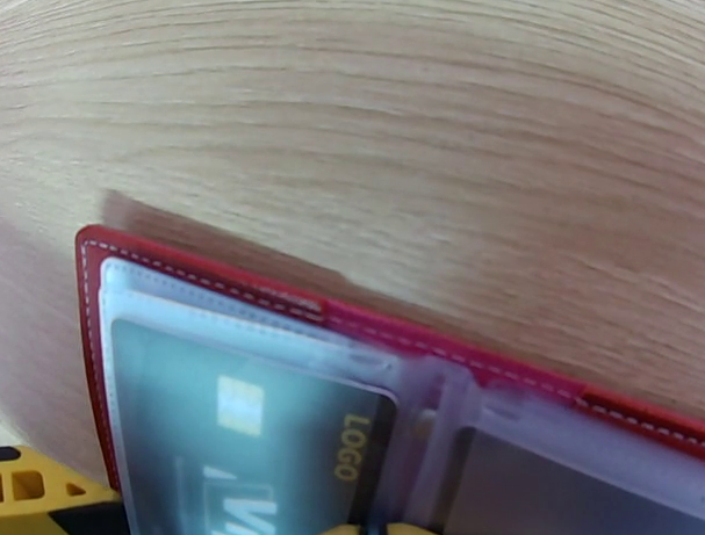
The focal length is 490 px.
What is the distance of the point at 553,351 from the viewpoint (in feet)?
0.229

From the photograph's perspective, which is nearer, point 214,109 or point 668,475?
point 668,475

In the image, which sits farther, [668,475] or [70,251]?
[70,251]

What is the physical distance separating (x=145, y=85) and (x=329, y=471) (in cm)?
8.3

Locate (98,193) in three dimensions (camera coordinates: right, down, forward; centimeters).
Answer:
(-5.7, -1.7, 9.8)

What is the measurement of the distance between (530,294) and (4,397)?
190mm

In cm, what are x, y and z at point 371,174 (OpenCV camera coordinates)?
(0.3, -1.4, 7.4)

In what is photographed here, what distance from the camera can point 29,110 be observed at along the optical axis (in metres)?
0.103

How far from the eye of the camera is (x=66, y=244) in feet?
0.351

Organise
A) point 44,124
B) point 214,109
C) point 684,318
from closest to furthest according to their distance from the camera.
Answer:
point 684,318, point 214,109, point 44,124

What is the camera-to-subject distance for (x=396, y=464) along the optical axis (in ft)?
0.257

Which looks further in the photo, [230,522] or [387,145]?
[230,522]

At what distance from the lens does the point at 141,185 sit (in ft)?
0.303

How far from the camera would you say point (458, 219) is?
71mm

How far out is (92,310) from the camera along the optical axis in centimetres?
9.8

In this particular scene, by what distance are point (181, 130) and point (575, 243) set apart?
0.071 meters

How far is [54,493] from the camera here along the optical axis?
96 mm

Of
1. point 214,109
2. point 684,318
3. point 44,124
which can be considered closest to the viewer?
point 684,318

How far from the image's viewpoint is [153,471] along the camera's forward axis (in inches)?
3.82

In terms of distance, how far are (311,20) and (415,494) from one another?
82mm

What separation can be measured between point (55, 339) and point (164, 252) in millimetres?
64

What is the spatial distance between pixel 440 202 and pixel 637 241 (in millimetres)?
30

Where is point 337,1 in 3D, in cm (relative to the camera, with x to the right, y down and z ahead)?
(-0.3, -4.2, 6.9)
